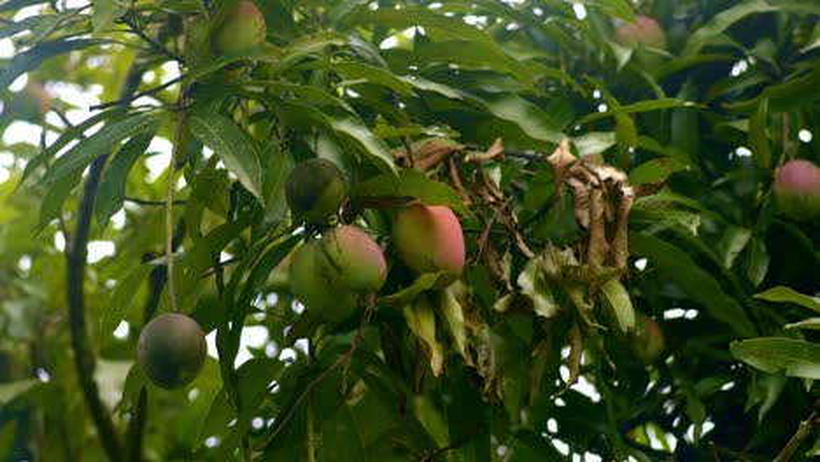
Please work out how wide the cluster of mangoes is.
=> 0.16 metres
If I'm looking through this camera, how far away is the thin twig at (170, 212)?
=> 2.17 metres
